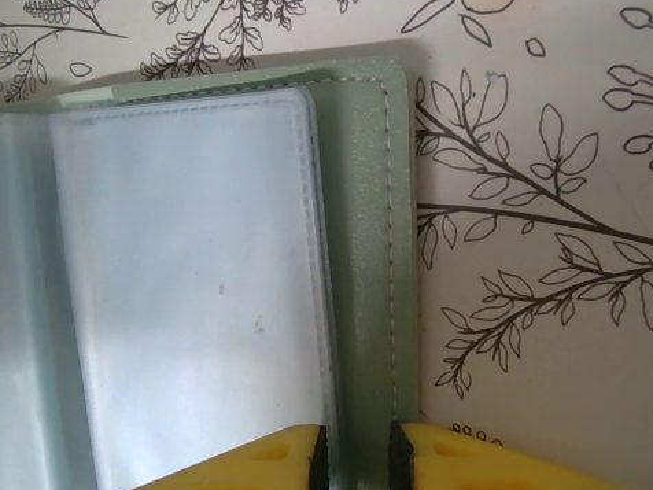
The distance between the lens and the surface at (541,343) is 81 mm.
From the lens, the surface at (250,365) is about 98 mm away.
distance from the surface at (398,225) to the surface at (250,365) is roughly 38 mm
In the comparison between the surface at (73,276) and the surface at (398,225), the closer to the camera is the surface at (398,225).
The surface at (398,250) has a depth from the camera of 87 mm.
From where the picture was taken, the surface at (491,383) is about 85 mm away.
